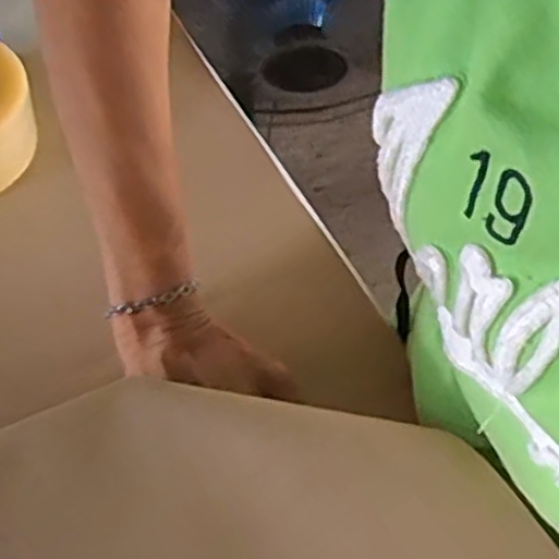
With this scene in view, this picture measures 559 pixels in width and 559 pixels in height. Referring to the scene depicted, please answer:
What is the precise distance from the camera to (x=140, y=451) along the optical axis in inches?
14.08

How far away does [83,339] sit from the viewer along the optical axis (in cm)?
58.9

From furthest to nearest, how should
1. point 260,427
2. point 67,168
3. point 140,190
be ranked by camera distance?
point 67,168
point 140,190
point 260,427

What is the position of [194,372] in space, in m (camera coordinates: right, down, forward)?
(-0.046, 0.050, 0.414)

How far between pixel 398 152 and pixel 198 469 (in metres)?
0.18

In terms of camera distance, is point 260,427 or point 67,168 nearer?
point 260,427

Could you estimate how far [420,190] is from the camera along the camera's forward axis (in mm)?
241

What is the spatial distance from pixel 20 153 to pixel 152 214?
175 millimetres

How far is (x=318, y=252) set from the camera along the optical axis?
1.759 ft

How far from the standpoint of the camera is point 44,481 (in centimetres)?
34.9

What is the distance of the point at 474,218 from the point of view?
226 mm

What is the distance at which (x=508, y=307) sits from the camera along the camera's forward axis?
9.30 inches

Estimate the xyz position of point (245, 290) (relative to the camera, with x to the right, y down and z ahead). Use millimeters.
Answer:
(-23, 7, 509)

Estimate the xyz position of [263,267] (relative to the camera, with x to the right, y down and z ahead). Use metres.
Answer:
(-0.012, -0.008, 0.518)

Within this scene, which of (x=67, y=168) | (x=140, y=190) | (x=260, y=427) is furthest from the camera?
(x=67, y=168)

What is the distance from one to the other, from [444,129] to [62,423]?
0.770ft

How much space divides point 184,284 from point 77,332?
0.20 meters

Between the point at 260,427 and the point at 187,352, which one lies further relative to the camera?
the point at 187,352

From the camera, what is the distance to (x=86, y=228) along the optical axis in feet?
1.90

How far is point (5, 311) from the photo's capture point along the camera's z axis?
0.56 metres

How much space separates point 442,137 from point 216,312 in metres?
0.29

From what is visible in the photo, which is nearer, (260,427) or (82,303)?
(260,427)
